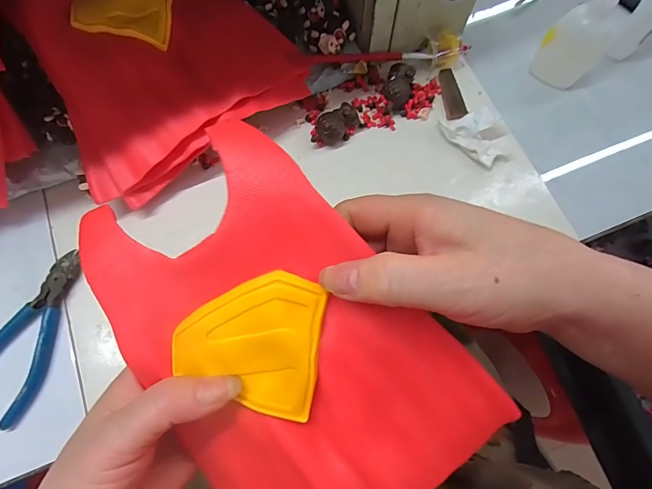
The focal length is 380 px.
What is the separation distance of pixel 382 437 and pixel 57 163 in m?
0.323

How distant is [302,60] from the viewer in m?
0.328

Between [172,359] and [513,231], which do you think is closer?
[513,231]

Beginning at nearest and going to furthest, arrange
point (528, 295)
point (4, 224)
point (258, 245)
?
point (528, 295)
point (258, 245)
point (4, 224)

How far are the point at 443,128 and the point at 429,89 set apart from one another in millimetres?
44

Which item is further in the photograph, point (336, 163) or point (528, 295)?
point (336, 163)

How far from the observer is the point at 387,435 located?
193 millimetres

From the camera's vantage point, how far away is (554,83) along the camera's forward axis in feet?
1.122

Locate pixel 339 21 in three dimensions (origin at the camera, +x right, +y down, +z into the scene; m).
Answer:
(0.011, -0.191, 0.323)

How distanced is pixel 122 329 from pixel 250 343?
0.222 ft

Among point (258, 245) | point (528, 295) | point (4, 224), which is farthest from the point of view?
point (4, 224)

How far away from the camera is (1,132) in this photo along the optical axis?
279 mm

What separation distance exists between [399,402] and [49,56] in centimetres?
34.9

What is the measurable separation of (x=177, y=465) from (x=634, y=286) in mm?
245

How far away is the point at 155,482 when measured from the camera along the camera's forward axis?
19.8 cm

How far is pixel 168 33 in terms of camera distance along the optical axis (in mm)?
298

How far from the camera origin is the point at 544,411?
2.188 ft

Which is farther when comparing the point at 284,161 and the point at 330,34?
the point at 330,34

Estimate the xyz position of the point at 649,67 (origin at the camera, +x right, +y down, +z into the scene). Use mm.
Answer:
(296, -162, 345)

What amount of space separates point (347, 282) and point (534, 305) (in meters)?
0.078

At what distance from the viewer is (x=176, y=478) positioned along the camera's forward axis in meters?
0.209

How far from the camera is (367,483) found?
192 millimetres

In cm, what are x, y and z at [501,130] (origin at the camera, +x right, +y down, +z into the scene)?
(15.4, -10.0, 33.1)
